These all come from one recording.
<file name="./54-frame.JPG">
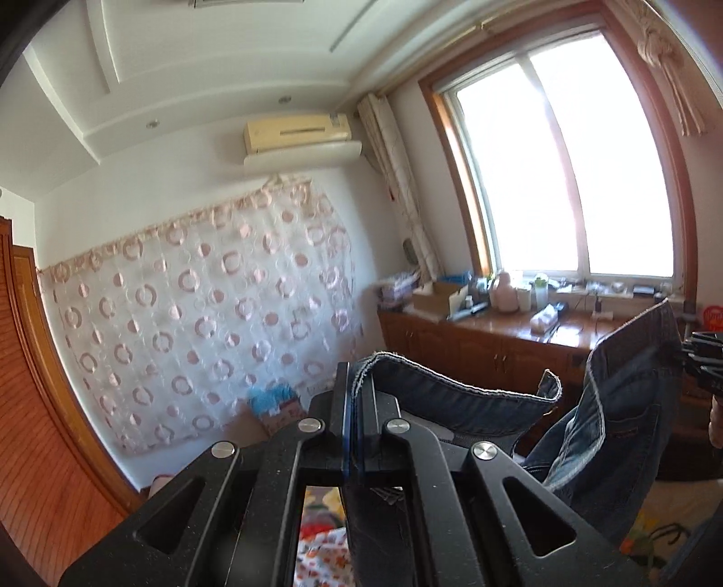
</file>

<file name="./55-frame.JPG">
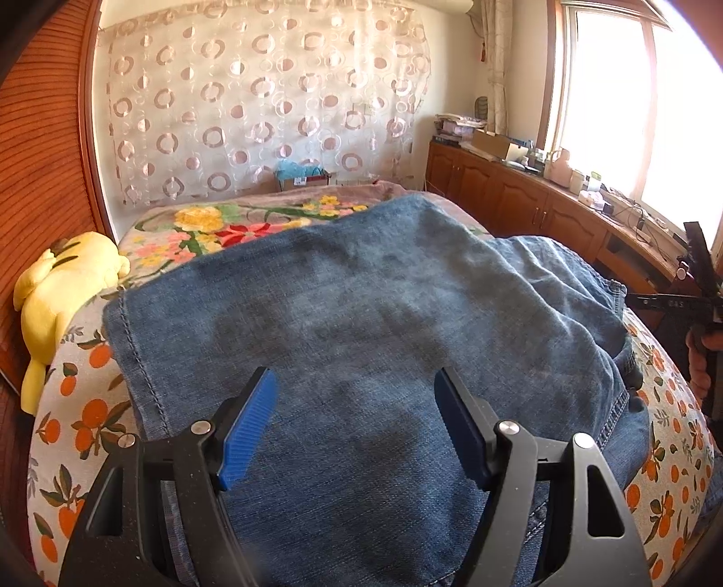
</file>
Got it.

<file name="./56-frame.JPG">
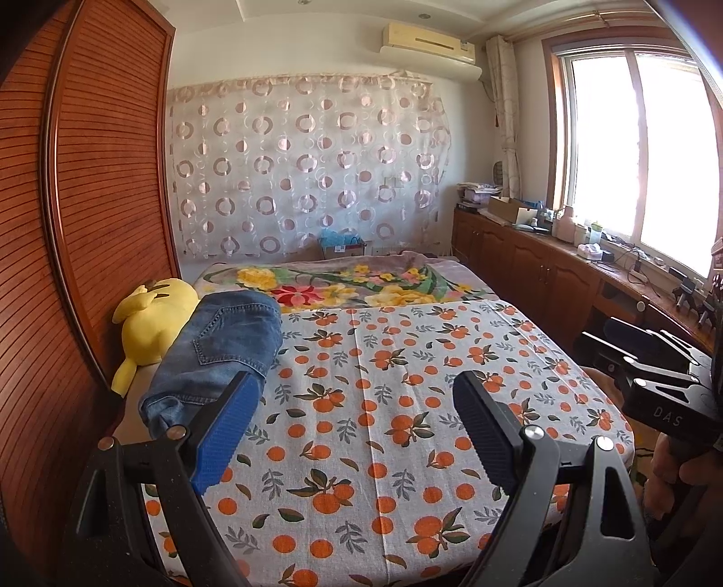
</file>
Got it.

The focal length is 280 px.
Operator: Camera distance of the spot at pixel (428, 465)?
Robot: It's 0.26 m away.
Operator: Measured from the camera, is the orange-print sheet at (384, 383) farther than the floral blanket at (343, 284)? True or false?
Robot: false
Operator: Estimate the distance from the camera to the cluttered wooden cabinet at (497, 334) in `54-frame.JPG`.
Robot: The camera is 1.29 m from the cluttered wooden cabinet at (497, 334) in `54-frame.JPG`.
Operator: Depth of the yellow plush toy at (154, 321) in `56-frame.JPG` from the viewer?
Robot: The camera is 0.63 m from the yellow plush toy at (154, 321) in `56-frame.JPG`.
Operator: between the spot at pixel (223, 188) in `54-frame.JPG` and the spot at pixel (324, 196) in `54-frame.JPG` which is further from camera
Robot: The spot at pixel (324, 196) in `54-frame.JPG` sits farther back.
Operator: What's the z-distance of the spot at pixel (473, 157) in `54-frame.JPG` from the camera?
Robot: Somewhere near 1.55 m.
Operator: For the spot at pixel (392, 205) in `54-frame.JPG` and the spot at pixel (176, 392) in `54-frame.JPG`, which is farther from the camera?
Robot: The spot at pixel (392, 205) in `54-frame.JPG`, by depth.
